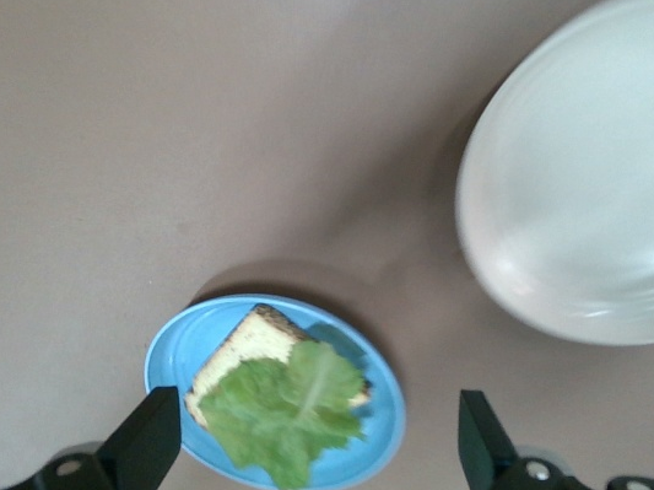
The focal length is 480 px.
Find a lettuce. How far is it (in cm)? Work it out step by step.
Pixel: (274, 414)
Endpoints: (247, 360), (323, 449)
Span in the image = √((323 − 247)² + (449 − 360)²) = 117 px
Physical span ≈ 9.2 cm
Distance = focal length × physical span / span in the image = 480 × 9.2 / 117 = 37.7 cm
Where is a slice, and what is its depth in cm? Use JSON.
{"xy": [266, 334], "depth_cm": 33.9}
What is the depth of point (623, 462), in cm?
37.1
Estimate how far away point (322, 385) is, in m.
0.333
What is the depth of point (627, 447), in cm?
36.4
